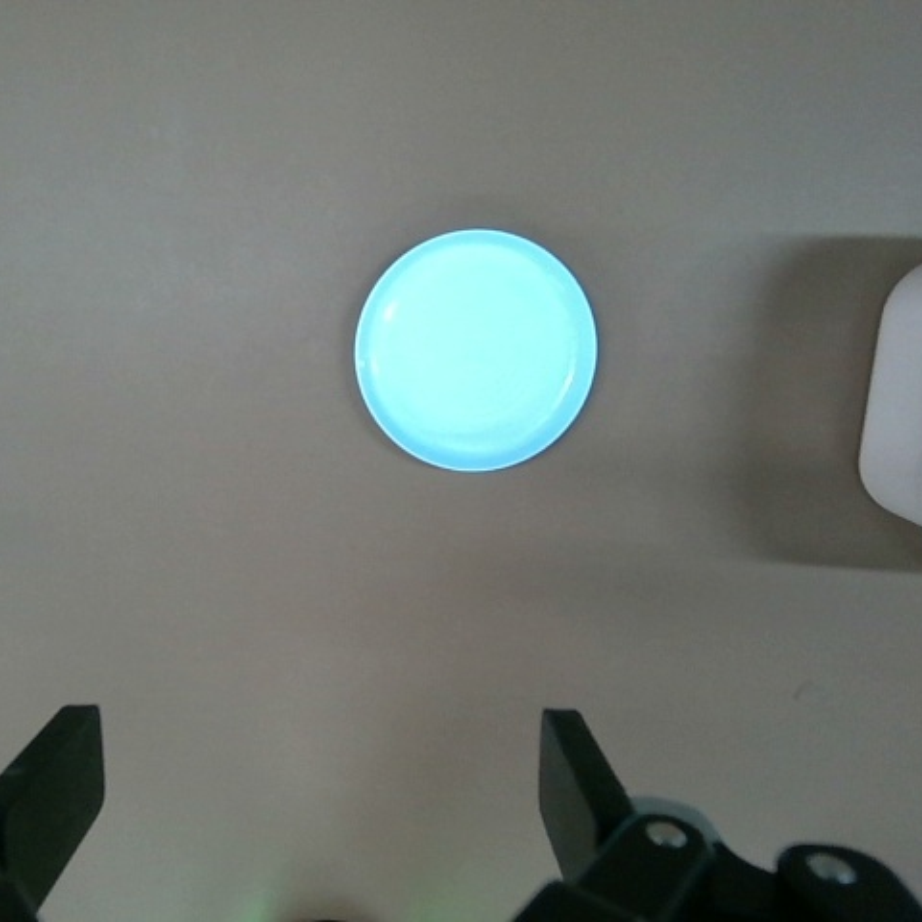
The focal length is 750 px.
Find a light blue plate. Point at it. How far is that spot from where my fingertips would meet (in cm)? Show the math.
Where the fingertips would meet: at (320, 750), depth ≈ 16.4 cm
Light blue plate: at (479, 327), depth ≈ 58.5 cm
Ahead = object depth - fingertip depth = 58.5 - 16.4 = 42.1 cm
Right of the fingertips ≈ 9.8 cm
Down from the fingertips ≈ -17.4 cm
Total distance = sqrt(ahead^2 + right^2 + down^2) = sqrt(42.1^2 + 9.8^2 + (-17.4)^2) = 46.6 cm
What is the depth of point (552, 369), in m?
0.586
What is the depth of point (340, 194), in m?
0.585
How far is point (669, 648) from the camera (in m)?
0.624
